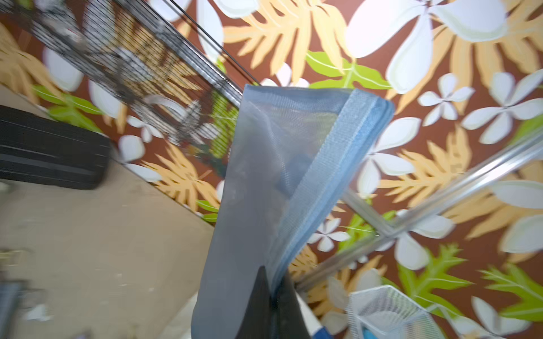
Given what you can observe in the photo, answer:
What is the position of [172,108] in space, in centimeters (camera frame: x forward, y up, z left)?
(47.8, 14.2, 24.5)

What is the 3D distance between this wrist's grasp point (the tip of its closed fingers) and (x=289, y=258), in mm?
24

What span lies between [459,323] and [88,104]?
37.53 inches

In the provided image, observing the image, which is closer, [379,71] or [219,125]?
[379,71]

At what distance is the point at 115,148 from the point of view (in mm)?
556

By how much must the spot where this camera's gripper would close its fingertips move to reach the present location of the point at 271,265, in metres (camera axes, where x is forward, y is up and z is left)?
(-0.012, 0.011, 0.000)

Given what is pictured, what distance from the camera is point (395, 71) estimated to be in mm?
388

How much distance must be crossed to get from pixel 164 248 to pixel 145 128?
30.4cm

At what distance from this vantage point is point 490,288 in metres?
0.352

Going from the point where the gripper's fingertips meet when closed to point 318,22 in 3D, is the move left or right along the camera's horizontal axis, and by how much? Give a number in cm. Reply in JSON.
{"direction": "right", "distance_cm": 9.2}

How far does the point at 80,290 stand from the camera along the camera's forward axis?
13.95 inches

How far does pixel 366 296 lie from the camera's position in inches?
15.83

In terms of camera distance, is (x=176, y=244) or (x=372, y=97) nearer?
(x=372, y=97)

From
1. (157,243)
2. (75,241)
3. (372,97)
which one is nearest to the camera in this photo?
(372,97)

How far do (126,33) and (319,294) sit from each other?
2.862 feet

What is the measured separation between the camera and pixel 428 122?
1.408ft

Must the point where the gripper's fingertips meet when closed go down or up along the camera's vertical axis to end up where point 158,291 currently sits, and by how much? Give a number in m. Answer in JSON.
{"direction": "down", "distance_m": 0.208}

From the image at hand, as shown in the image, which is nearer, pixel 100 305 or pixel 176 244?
pixel 100 305

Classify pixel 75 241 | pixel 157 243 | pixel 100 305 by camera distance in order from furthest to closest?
pixel 157 243
pixel 75 241
pixel 100 305

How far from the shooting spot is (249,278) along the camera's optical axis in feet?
0.361

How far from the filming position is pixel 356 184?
0.524 metres

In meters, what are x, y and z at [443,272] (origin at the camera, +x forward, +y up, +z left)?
(0.423, -0.215, -0.386)

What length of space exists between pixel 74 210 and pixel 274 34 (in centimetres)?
55.8

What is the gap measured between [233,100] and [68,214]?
16.71 inches

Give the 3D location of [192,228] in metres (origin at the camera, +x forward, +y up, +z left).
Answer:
(0.582, -0.172, 0.238)

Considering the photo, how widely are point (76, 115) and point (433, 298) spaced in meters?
0.974

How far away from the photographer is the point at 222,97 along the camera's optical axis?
450mm
